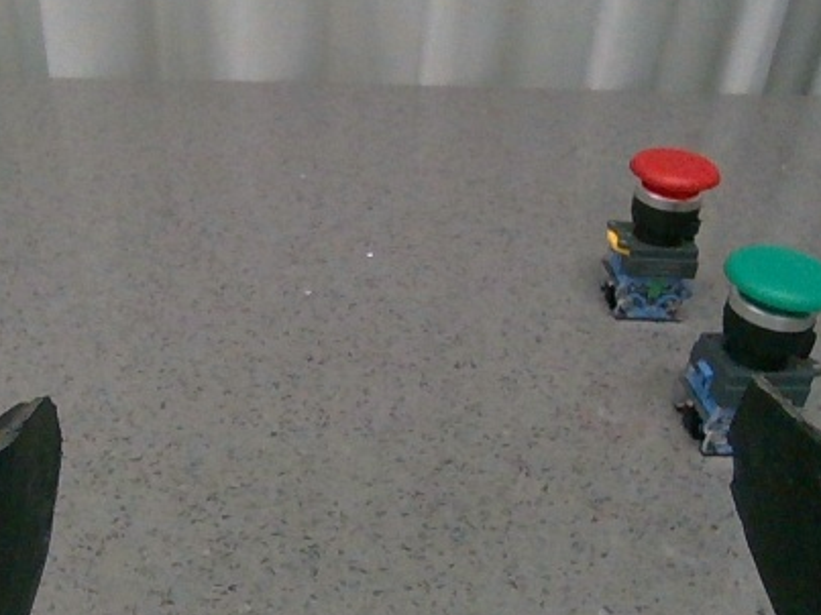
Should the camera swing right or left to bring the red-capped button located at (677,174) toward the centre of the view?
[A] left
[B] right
[B] right
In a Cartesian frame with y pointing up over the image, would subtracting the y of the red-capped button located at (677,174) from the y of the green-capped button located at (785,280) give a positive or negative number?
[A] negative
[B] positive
[A] negative
